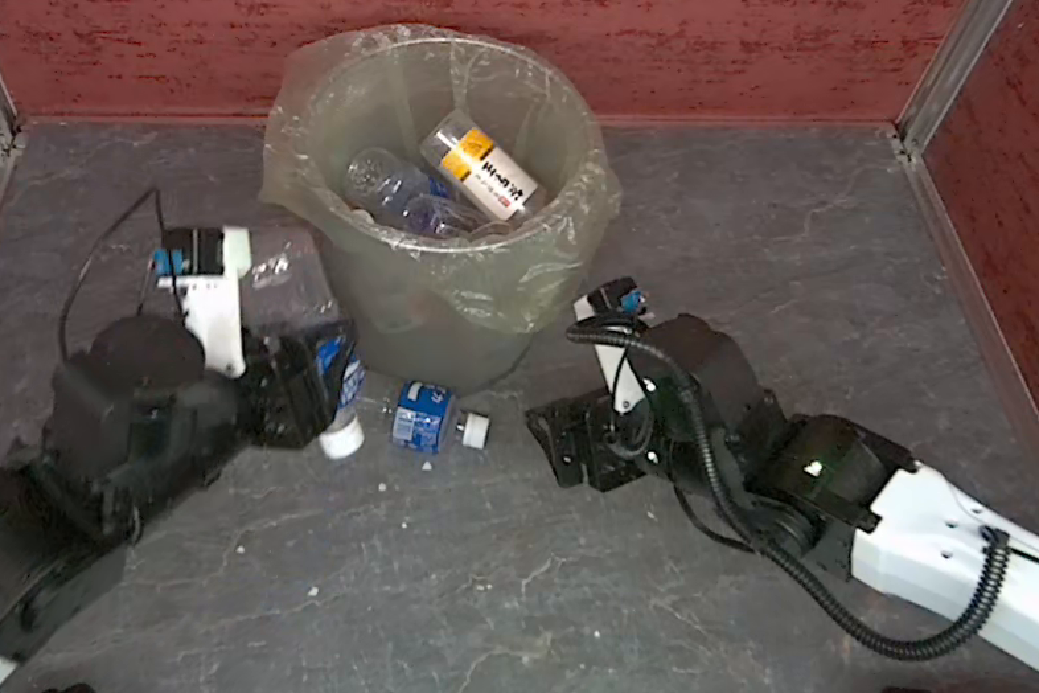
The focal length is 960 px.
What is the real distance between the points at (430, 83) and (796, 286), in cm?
49.0
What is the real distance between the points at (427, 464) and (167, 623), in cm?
27.6
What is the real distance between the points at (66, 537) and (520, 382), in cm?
59.7
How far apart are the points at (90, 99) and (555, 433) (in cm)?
82.6
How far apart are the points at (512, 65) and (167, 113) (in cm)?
56.1
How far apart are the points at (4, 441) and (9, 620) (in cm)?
56.9
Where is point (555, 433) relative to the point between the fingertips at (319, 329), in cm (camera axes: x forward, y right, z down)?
2.2, 17.2, 7.9
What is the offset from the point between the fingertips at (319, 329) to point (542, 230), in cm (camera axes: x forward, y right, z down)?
8.5, 17.1, -6.9
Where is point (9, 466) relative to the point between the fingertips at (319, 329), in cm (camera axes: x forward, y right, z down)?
-17.2, -14.8, 5.2
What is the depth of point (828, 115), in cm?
126.5
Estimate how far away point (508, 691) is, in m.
0.82
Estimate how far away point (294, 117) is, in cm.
84.4
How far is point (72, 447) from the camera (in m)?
0.49
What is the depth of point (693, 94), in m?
1.23
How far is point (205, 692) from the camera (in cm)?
81.7
